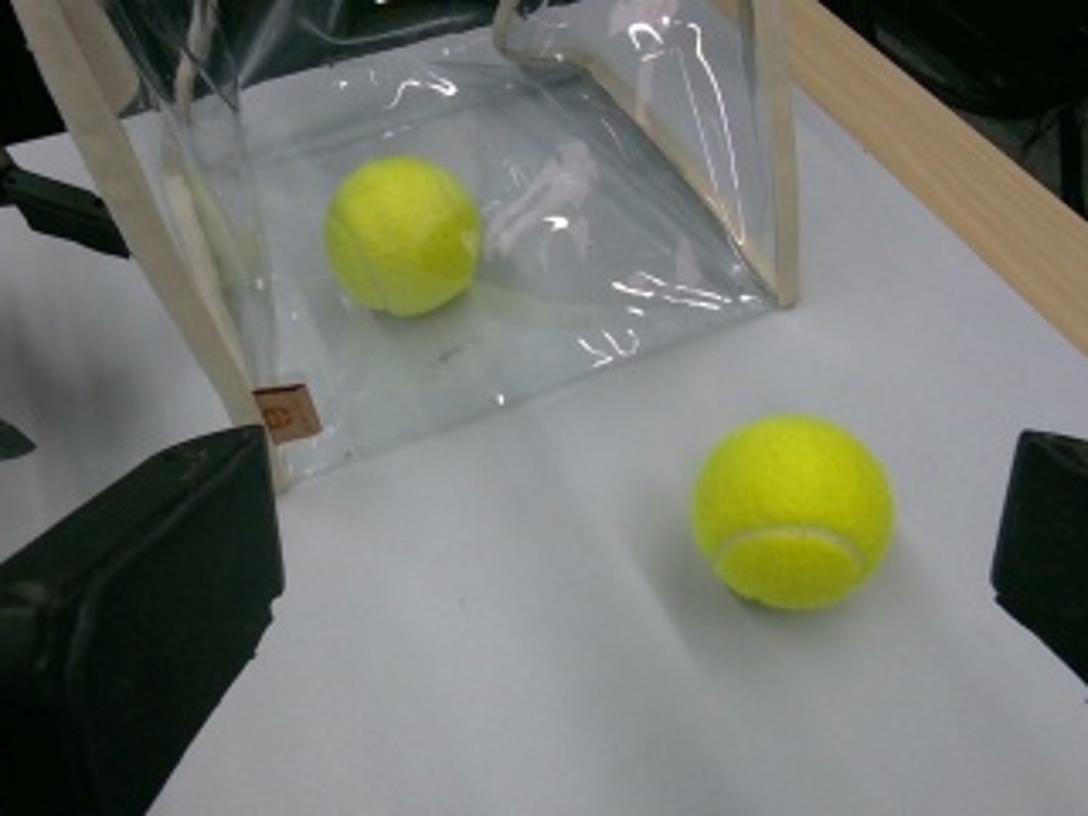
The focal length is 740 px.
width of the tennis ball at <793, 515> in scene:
63 millimeters
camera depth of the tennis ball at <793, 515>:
227 millimeters
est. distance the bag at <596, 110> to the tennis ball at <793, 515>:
291 millimeters
